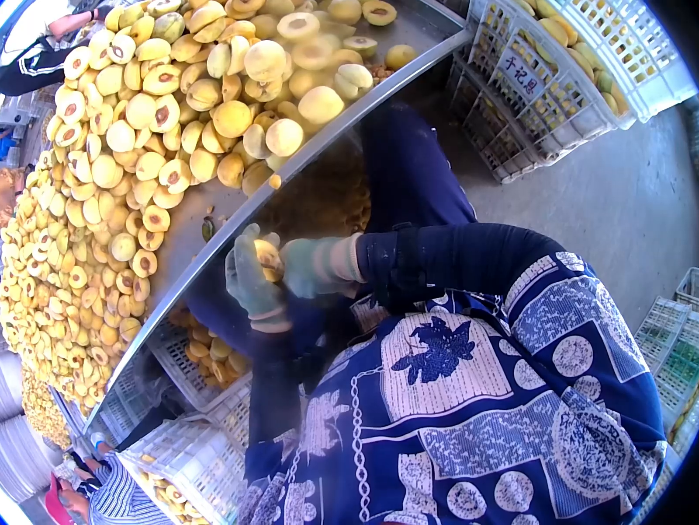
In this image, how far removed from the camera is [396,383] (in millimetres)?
211

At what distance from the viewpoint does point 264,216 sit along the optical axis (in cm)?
73.9

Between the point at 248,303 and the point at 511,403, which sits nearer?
the point at 511,403

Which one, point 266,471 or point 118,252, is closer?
point 266,471

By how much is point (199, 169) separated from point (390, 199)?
12.89 inches

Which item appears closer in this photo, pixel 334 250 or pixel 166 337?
pixel 334 250

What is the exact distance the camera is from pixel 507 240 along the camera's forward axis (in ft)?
0.69

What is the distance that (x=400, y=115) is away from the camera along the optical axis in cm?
37.5

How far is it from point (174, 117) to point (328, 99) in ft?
0.87

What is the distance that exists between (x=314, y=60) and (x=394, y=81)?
0.417 feet

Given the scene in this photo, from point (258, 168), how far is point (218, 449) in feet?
2.54

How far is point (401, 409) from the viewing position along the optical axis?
0.18 meters

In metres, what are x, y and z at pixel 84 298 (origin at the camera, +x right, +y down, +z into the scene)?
(-0.668, 0.096, 0.424)

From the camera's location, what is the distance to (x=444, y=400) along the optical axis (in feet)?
0.57

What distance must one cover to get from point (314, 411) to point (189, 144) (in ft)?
1.46

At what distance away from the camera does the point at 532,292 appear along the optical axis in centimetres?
18.0

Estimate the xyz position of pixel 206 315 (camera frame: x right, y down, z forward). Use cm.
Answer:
(-26.6, 10.2, 44.5)

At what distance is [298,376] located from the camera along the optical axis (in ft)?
1.16

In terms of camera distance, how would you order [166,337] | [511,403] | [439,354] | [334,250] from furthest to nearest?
1. [166,337]
2. [334,250]
3. [439,354]
4. [511,403]

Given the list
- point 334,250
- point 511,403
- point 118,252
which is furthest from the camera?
point 118,252

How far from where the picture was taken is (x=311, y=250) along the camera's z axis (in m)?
0.31

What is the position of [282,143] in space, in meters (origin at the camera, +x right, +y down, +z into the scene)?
(-0.092, -0.169, 0.345)

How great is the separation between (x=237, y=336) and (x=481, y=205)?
755 mm
